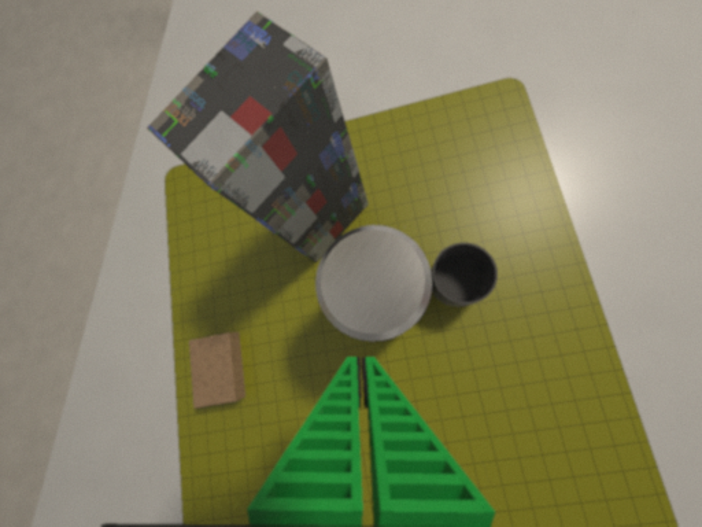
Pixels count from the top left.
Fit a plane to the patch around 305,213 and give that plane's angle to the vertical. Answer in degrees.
0 degrees

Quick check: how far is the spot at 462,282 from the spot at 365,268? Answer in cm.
13.7 cm

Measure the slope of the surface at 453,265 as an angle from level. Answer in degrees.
1 degree

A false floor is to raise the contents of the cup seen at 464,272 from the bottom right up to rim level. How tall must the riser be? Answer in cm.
4.0 cm

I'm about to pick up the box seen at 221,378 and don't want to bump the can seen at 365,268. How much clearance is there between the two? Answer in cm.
11.2 cm

